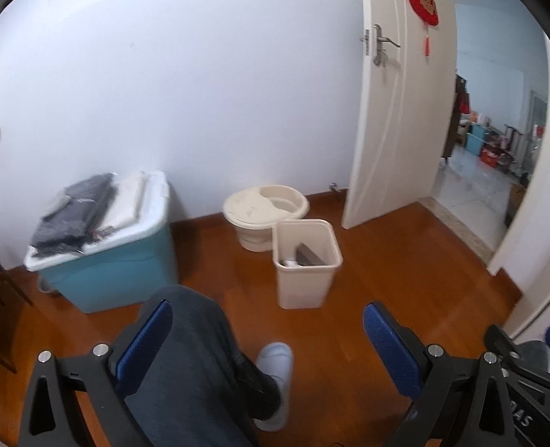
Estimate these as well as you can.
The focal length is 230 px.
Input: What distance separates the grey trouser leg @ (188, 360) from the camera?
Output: Close to 0.214 meters.
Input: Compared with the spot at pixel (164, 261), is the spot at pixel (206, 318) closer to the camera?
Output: yep
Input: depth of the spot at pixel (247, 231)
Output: The camera is 1.008 meters from the spot at pixel (247, 231).
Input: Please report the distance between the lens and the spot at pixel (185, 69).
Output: The depth is 0.754 meters.
